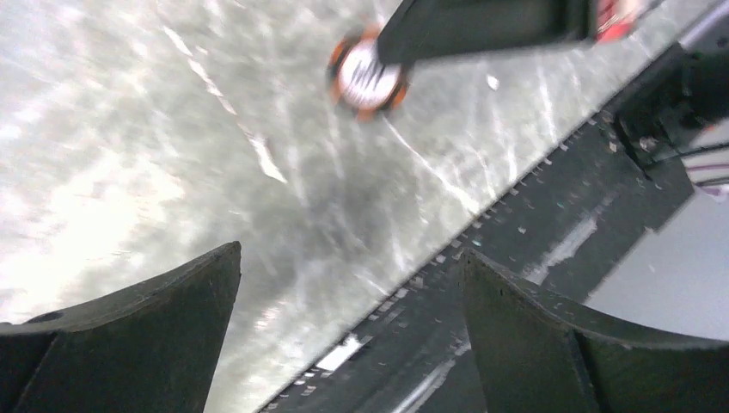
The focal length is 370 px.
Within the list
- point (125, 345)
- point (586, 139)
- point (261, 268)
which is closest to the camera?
point (125, 345)

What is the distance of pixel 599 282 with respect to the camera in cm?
30.9

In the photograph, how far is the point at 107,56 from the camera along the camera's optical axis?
0.203 metres

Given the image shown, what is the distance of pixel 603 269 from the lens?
310 mm

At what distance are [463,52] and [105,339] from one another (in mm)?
153

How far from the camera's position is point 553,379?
2.93 inches

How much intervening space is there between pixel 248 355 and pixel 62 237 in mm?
121

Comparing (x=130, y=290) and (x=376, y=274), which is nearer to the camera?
(x=130, y=290)

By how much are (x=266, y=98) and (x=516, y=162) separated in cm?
19.1

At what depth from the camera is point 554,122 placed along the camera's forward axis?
300 mm

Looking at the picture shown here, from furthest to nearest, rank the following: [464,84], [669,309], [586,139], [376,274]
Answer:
[669,309] > [586,139] > [464,84] > [376,274]

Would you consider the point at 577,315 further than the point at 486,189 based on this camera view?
No

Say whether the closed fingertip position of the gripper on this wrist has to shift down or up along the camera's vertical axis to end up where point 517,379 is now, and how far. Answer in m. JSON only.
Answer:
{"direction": "down", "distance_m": 0.025}

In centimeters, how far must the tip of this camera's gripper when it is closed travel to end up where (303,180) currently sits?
10.0

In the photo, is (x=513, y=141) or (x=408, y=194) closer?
(x=408, y=194)

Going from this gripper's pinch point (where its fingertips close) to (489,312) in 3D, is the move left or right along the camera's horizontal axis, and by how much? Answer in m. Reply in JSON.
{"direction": "right", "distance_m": 0.044}

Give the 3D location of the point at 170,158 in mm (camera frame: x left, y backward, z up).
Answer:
(111, -213, 29)

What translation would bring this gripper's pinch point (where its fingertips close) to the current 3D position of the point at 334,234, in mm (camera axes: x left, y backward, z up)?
(13, -94, 1)

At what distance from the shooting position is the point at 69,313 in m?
0.078

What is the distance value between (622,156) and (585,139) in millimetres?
43

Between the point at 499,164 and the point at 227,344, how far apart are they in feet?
0.746

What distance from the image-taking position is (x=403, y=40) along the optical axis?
0.519ft

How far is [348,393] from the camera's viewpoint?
0.245 metres

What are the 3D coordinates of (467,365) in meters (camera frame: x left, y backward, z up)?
(-0.075, -0.268, -0.113)

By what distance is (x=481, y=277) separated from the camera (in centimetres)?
11.9

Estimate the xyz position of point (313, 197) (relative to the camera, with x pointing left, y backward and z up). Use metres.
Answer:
(0.032, -0.239, 0.007)
